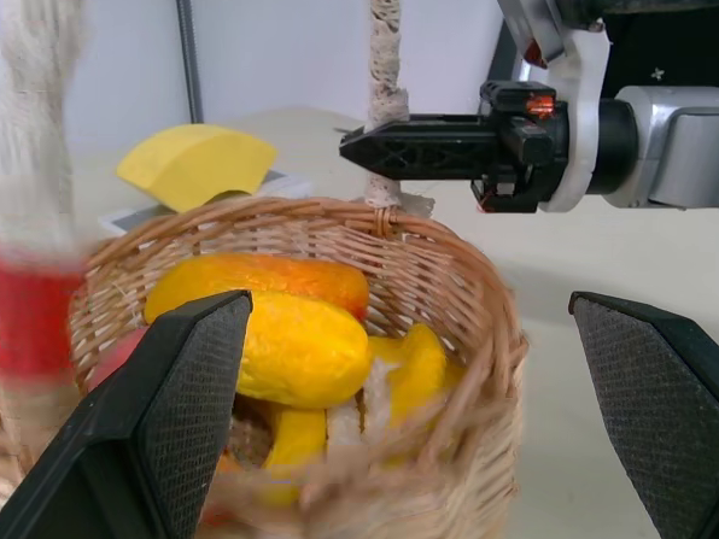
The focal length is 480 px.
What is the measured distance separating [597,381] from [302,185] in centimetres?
41.9

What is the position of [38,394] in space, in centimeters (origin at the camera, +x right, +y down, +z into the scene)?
(-7.8, 3.1, 11.6)

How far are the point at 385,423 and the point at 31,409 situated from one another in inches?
4.96

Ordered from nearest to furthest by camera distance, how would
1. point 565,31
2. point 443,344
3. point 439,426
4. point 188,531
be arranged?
point 188,531
point 439,426
point 565,31
point 443,344

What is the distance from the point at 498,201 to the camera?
0.220 metres

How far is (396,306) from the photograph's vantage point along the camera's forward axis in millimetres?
267

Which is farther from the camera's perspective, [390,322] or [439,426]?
[390,322]

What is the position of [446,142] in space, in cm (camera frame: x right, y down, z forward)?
(3.7, -5.4, 20.1)

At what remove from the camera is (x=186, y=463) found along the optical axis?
7.0 centimetres

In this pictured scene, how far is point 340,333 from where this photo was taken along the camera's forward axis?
20.7 centimetres

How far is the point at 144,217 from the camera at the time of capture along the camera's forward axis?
0.403 meters

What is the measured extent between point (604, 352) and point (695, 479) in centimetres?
2.7

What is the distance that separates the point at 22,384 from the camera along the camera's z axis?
114mm

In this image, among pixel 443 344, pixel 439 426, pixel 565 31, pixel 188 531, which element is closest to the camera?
pixel 188 531

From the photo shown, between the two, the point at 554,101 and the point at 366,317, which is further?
the point at 366,317

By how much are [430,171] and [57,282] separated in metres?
0.153

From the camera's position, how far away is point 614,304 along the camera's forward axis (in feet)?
0.277

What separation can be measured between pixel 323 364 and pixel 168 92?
86.5cm

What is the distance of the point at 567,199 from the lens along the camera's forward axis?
0.697ft

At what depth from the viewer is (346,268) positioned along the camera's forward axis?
26.1 centimetres

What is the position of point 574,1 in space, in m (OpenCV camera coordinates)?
(0.078, -0.097, 0.169)

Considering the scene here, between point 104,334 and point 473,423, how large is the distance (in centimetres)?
18.1
